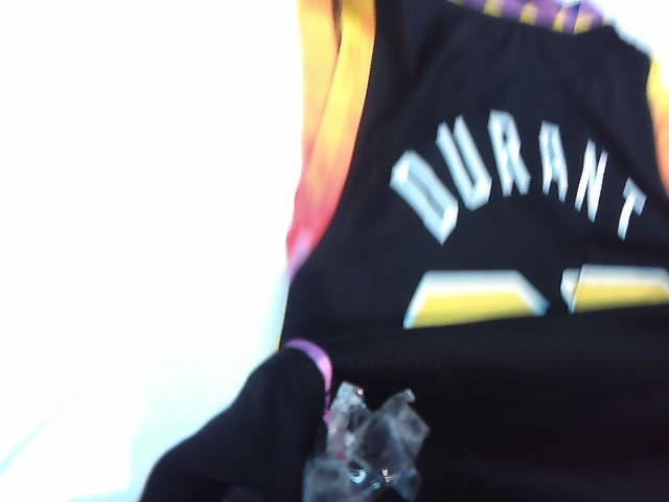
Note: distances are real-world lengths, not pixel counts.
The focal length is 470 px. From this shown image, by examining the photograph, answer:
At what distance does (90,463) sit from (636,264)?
1.013 feet

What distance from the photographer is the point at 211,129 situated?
21.4 centimetres

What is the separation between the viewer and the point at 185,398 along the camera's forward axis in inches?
7.19

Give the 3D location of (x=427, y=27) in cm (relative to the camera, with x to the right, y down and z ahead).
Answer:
(4.9, -13.3, 28.1)

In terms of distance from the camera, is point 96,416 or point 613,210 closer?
point 96,416

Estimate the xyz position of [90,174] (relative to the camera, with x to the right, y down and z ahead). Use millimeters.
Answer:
(-100, -31, 189)

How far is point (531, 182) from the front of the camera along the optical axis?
279mm

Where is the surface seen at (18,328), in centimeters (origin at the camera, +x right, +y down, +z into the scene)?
(-11.4, 2.7, 16.6)

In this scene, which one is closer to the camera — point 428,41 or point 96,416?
point 96,416

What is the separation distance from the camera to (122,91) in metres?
0.202

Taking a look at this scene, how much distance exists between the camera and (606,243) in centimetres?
29.6

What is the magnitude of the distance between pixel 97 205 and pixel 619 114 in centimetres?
33.4

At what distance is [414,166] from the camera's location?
9.62 inches

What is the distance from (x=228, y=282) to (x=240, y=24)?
12.9 centimetres

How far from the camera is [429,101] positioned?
0.264 meters

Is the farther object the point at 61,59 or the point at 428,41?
the point at 428,41

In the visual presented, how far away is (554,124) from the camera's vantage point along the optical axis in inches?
11.91

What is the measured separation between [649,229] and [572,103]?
98 millimetres

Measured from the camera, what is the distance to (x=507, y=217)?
0.264 metres

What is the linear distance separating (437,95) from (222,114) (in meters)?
0.122

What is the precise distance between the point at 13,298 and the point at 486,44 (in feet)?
0.937
